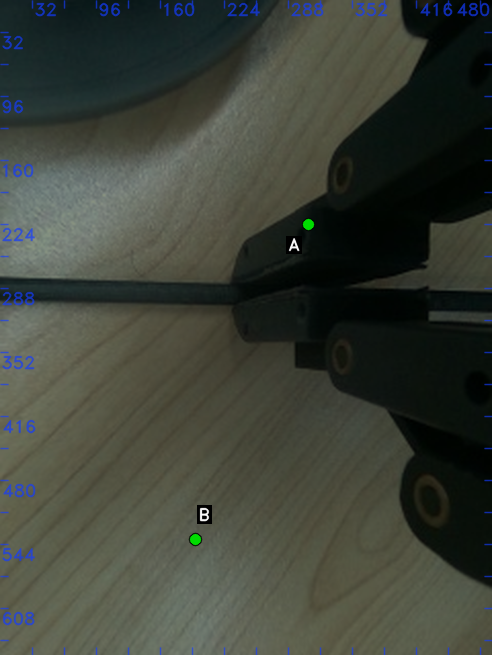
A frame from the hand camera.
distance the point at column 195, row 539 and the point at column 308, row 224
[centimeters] 8.1
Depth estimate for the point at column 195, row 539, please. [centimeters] 10.9
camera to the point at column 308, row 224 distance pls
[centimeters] 7.2
